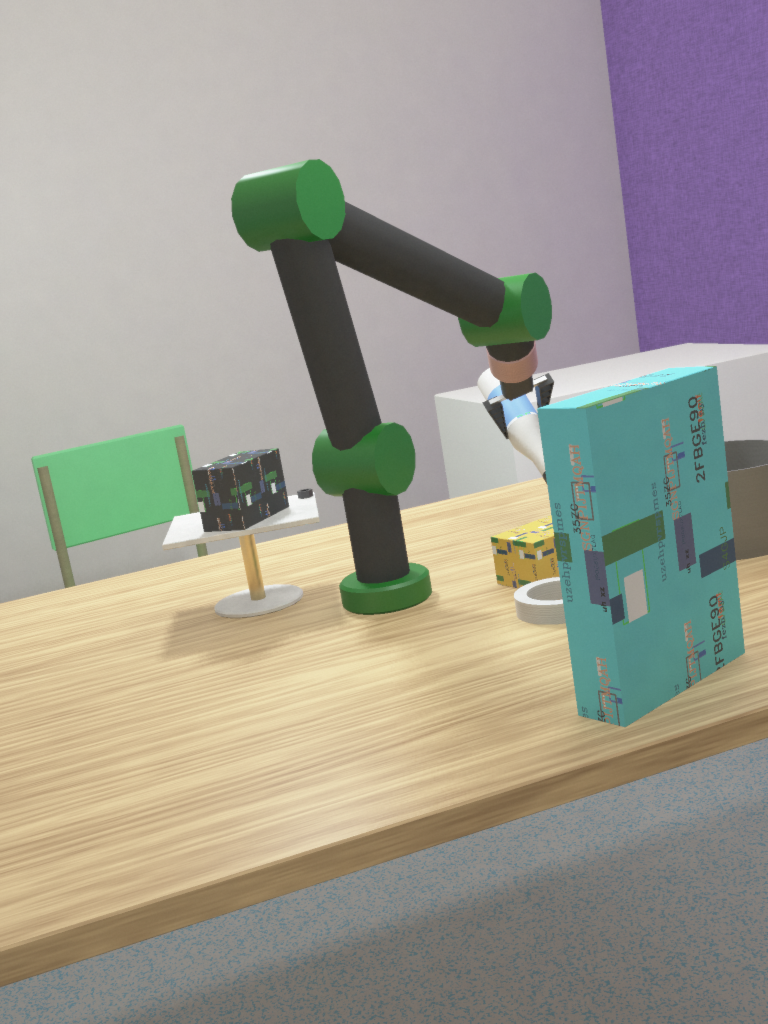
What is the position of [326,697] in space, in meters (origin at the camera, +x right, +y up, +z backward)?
(-0.060, -0.195, -1.167)

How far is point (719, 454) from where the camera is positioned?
3.442 feet

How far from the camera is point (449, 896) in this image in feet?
6.986

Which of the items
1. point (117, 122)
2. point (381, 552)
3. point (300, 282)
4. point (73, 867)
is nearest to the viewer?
point (73, 867)

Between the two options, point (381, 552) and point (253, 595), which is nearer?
point (381, 552)

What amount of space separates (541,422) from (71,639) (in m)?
0.847

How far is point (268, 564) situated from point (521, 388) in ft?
1.586

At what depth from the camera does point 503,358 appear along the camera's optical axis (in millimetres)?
1584

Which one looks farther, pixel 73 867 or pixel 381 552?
pixel 381 552

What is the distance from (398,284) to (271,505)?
34.0 cm

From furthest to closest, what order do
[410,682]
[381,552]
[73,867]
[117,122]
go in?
[117,122] → [381,552] → [410,682] → [73,867]

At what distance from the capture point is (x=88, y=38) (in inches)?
142.46

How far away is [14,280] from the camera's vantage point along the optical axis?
359.5cm

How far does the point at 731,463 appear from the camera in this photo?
61.13 inches

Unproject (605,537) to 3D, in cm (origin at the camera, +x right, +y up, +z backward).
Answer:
(18.8, -2.2, -94.5)

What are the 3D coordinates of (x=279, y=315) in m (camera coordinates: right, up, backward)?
(-0.380, 0.714, -4.040)

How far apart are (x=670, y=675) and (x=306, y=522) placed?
57.9 centimetres

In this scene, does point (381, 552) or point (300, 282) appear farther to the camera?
point (381, 552)

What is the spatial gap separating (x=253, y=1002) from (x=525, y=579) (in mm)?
993

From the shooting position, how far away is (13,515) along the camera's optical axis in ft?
12.063

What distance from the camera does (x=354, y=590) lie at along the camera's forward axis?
1.422 m

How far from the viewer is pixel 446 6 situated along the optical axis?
421.8 centimetres

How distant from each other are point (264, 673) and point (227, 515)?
0.852 feet
